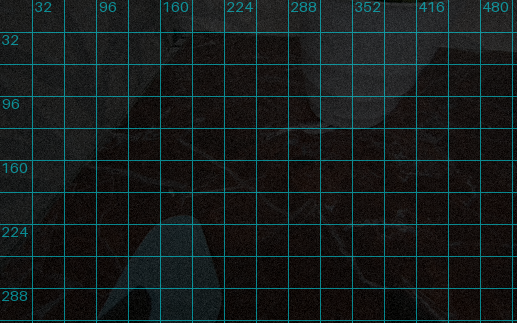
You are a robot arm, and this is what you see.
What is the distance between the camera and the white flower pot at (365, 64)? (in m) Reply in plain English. The z-distance from the camera to the white flower pot at (365, 64) is 0.172 m.
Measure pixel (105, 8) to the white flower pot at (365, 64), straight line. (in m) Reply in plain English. Pixel (105, 8) and the white flower pot at (365, 64) sit about 0.349 m from each other.
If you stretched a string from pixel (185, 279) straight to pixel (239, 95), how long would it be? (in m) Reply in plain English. Pixel (185, 279) and pixel (239, 95) sit about 0.204 m from each other.
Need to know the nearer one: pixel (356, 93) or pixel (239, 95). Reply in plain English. Of pixel (356, 93) and pixel (239, 95), nearest the camera position is pixel (356, 93).
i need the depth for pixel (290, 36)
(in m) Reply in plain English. Looking through the camera, pixel (290, 36) is about 0.373 m away.
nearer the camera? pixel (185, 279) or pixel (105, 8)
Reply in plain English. Of pixel (185, 279) and pixel (105, 8), the camera is closer to pixel (185, 279).
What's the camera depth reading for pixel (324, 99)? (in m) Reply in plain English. Pixel (324, 99) appears at a camera distance of 0.221 m.
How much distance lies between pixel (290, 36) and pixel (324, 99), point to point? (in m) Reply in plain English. In the real scene, pixel (290, 36) and pixel (324, 99) are separated by 0.200 m, point to point.
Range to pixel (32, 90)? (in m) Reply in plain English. Pixel (32, 90) lies at roughly 0.258 m from the camera.
